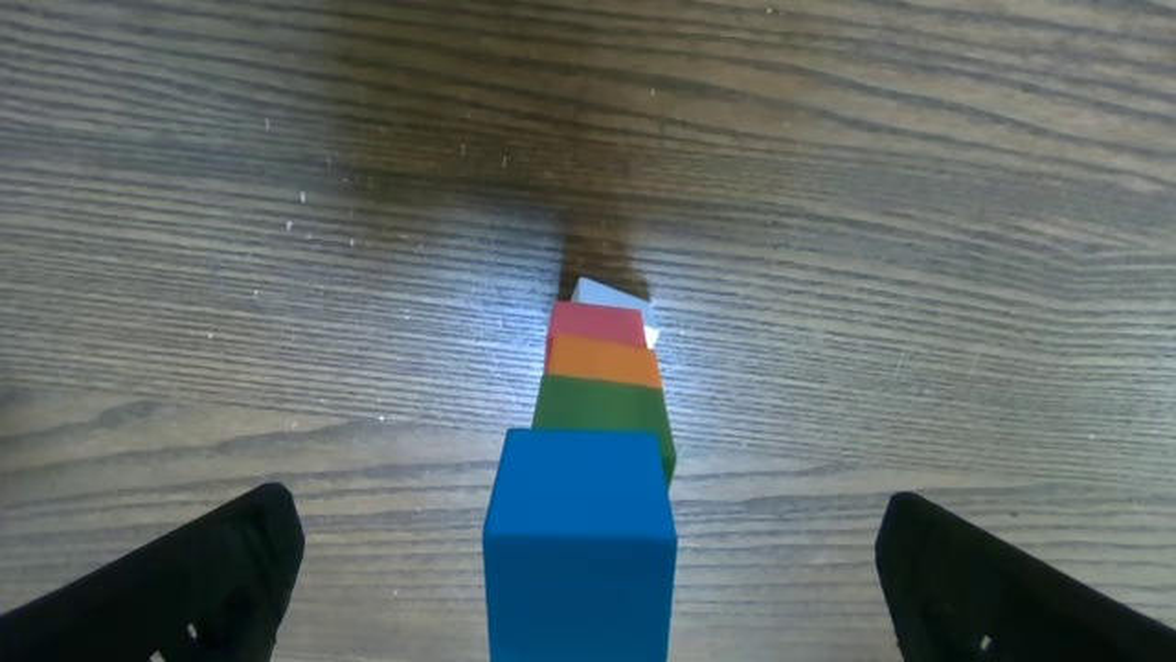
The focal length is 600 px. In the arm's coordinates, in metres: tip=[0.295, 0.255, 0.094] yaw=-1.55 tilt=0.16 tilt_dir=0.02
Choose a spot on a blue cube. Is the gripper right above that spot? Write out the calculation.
Blue cube: at (579, 491)
Spot straight below the gripper: (587, 522)
Error right in the image ~ -0.001 m
Error up in the image ~ 0.009 m
Image right, in the arm's axes = (cos(yaw), sin(yaw)) = (cos(-1.55), sin(-1.55)) = (0.021, -1.000)
Image up, in the arm's axes = (-sin(yaw), cos(yaw)) = (1.000, 0.021)
Move = error right * image right + error up * image up = -0.001 * (0.021, -1.000) + 0.009 * (1.000, 0.021) = (0.009, 0.001) m
New position = tip + move = (0.295, 0.255) + (0.009, 0.001) = (0.304, 0.256) m
Distance to move = sqrt(0.009**2 + 0.001**2) = 0.009 m
Lined up (within 0.02 m)? 0.009 < 0.02, so yes
